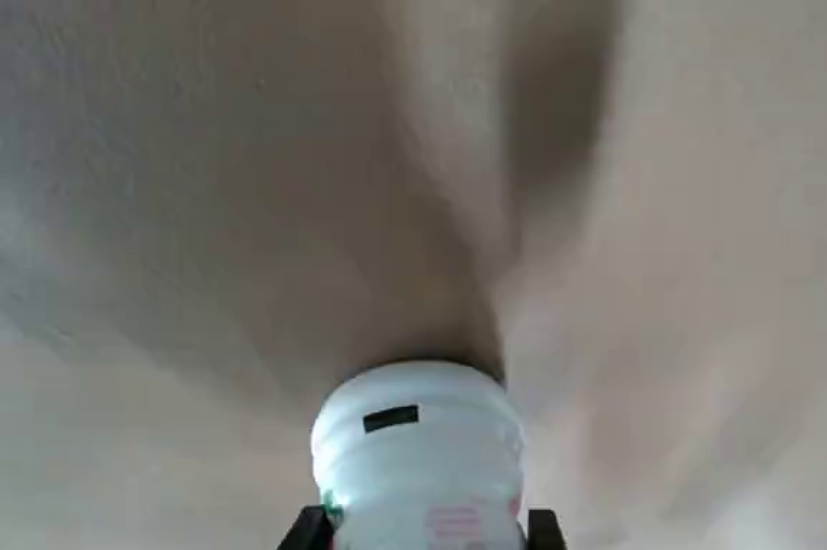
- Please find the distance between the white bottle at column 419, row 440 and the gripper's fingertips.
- 0.034 metres
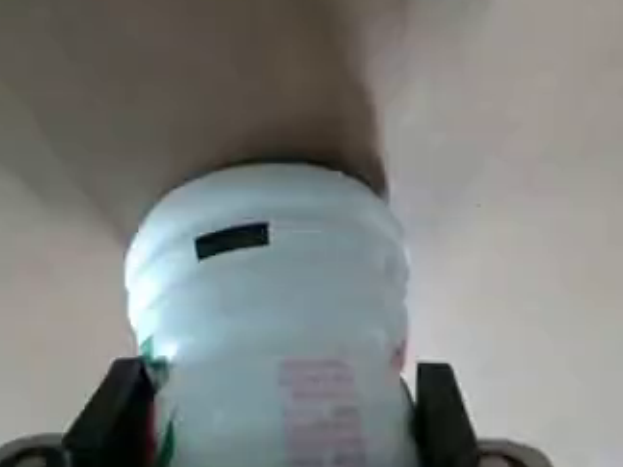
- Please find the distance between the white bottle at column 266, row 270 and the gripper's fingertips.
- 0.035 metres
